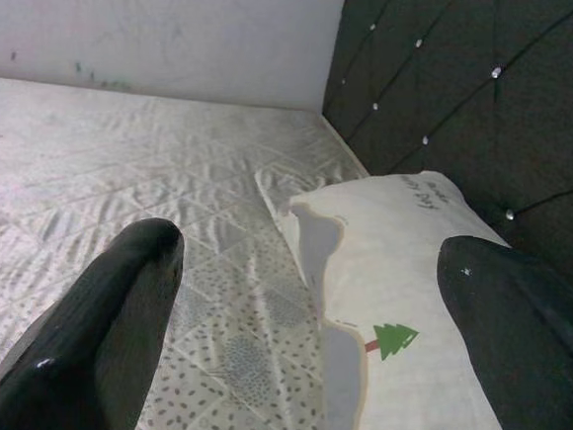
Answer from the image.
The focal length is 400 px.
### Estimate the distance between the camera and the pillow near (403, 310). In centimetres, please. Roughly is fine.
45

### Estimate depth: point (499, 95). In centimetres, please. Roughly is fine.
67

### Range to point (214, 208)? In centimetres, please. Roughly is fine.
83

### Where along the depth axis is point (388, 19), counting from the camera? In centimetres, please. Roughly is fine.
102

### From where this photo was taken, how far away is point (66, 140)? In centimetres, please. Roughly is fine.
97

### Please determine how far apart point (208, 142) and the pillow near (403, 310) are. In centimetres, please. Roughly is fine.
80

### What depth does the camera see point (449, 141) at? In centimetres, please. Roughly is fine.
79

